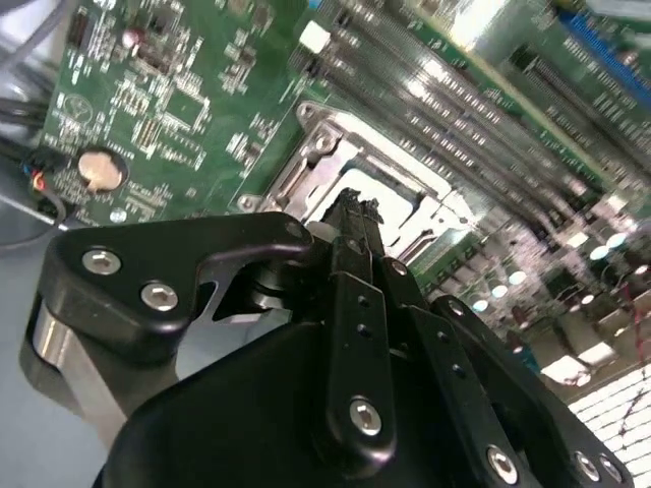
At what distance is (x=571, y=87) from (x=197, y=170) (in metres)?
0.17

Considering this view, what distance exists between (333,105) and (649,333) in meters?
0.20

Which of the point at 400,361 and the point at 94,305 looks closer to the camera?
the point at 94,305

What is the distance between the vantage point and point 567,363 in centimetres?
22.1

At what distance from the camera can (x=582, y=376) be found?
226 millimetres

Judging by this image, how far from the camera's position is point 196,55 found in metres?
0.16

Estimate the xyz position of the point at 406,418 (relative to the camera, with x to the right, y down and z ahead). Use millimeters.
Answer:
(15, 32, 74)

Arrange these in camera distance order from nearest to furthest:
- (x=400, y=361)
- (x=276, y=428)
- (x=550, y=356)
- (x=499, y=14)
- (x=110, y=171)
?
1. (x=276, y=428)
2. (x=400, y=361)
3. (x=499, y=14)
4. (x=110, y=171)
5. (x=550, y=356)

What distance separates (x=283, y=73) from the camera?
16.6 cm

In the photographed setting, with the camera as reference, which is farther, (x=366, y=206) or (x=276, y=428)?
(x=366, y=206)

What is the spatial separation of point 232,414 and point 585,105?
0.585 feet

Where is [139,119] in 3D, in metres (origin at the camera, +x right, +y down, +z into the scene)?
(-0.082, -0.055, 0.180)

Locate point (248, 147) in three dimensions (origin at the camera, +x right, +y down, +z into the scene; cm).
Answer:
(-3.4, -4.3, 18.6)

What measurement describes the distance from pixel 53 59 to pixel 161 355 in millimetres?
177

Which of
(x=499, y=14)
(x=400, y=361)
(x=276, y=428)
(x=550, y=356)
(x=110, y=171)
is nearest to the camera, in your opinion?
(x=276, y=428)

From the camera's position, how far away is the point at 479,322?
115mm

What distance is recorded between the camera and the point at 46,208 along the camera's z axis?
0.654 feet

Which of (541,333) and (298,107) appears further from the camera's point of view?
(541,333)

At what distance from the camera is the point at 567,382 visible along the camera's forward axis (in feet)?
0.75

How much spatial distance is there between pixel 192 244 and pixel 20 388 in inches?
13.05

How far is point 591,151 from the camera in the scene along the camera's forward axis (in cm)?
18.1

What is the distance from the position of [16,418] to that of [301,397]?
351 mm

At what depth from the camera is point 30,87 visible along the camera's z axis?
0.615ft
